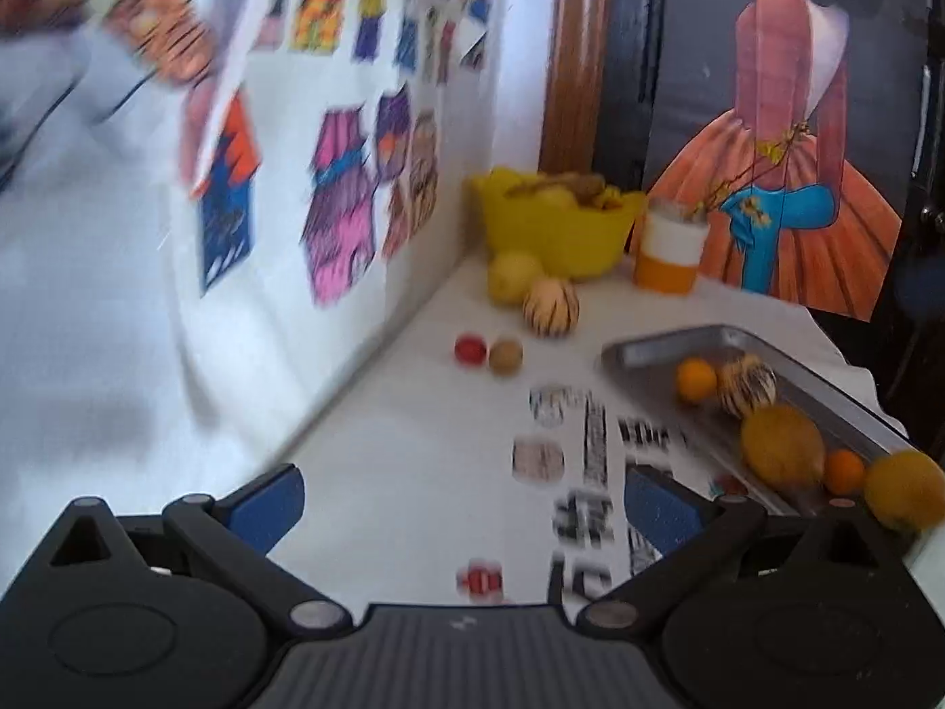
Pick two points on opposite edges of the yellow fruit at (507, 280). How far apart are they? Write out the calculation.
Real span ≈ 5.8 cm
Edges: (491, 300), (529, 255)
Apparent span = √((529 − 491)² + (300 − 255)²) = 59 px
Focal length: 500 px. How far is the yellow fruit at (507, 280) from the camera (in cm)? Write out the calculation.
Depth = focal length × real span ÷ apparent span = 500 × 5.8 ÷ 59 = 49.2 cm
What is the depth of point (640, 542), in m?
0.24
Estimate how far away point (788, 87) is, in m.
0.70
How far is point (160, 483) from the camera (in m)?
0.18
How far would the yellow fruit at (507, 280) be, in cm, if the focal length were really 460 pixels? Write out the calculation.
Depth = focal length × real span ÷ apparent span = 460 × 5.8 ÷ 59 = 45.2 cm
